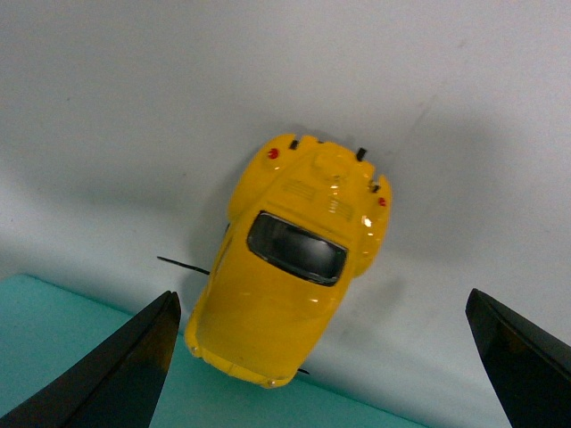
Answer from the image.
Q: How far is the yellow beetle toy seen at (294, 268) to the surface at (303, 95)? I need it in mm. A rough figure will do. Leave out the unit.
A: 54
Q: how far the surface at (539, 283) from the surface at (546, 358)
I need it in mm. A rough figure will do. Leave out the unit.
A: 64
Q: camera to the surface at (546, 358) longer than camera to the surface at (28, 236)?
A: no
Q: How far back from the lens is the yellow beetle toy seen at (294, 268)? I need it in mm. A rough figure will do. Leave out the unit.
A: 90
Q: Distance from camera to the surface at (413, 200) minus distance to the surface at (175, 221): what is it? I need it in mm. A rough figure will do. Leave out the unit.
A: -20
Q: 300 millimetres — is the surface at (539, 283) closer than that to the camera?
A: yes
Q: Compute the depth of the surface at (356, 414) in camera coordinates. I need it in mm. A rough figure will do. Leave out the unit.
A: 154
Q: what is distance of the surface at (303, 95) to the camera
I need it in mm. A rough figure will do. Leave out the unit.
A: 109
